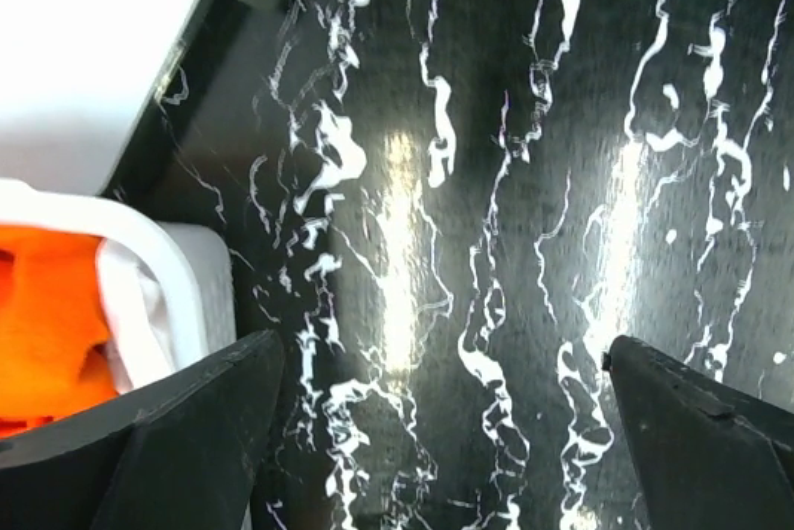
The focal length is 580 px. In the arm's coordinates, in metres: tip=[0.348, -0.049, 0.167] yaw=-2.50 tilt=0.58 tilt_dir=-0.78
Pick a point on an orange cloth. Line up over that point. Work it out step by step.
Orange cloth: pixel (43, 372)
Spot straight below the gripper: (478, 215)
Gap right in the picture ≈ -0.146 m
Gap up in the picture ≈ -0.035 m
Picture right, in the arm's axes = (cos(yaw), sin(yaw)) = (cos(-2.50), sin(-2.50)) = (-0.801, -0.598)
Picture up, in the arm's axes = (-sin(yaw), cos(yaw)) = (0.598, -0.801)
Move = gap right * picture right + gap up * picture up = -0.146 * (-0.801, -0.598) + (-0.035) * (0.598, -0.801) = (0.096, 0.115) m
Target = tip + move = (0.348, -0.049) + (0.096, 0.115) = (0.444, 0.066) m
Length of the move = sqrt(0.096^2 + 0.115^2) = 0.150 m
Lined up to begin with (within 0.02 m)? 0.150 >= 0.02, so no
